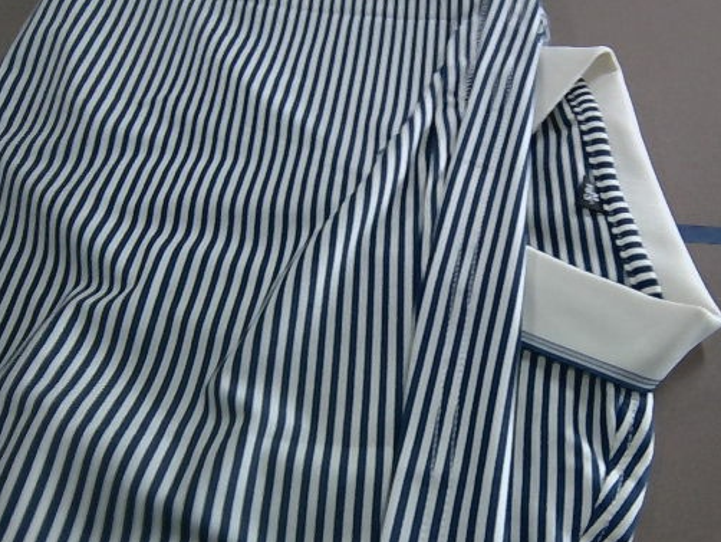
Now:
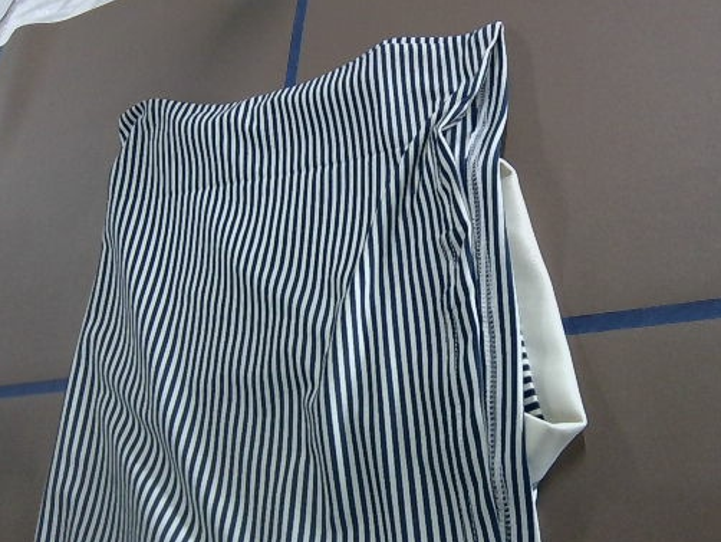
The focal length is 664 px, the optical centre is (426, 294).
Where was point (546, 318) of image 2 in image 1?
[658, 214]
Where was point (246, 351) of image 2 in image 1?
[247, 179]
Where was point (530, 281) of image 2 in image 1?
[637, 176]
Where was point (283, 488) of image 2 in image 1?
[293, 346]
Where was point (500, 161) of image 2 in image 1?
[608, 52]
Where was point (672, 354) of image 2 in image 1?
out of view
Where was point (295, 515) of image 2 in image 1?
[310, 381]
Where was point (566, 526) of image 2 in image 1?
[685, 438]
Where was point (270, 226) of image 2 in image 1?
[292, 57]
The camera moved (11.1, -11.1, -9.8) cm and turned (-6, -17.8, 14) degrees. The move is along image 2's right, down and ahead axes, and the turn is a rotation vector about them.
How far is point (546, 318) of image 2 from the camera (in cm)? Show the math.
Same point in image 1: (658, 214)
Lens distortion: small
Without the rotation = (658, 214) rotated by (6, 17.8, -14) degrees = (892, 27)
Parallax in x = 892 − 546 = 346 px
Pixels from centre = 892 − 426 = 466 px
Depth = (focal length × move right − pixels from centre × move ahead) ÷ parallax = (664 × 11.1 − 466 × (-9.8)) ÷ 346 = (7370.4 − (-4566.8)) ÷ 346 = 11937.2 ÷ 346 = 34.5 cm
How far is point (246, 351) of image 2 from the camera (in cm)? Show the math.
Same point in image 1: (247, 179)
Lens distortion: small
Without the rotation = (247, 179) rotated by (6, 17.8, -14) degrees = (424, 134)
Parallax in y = 134 − 351 = -217 px
Pixels from centre = 134 − 294 = -160 px
Depth = (focal length × move down − pixels from centre × move ahead) ÷ parallax = (664 × (-11.1) − (-160) × (-9.8)) ÷ (-217) = (-7370.4 − 1568) ÷ (-217) = -8938.4 ÷ (-217) = 41.2 cm
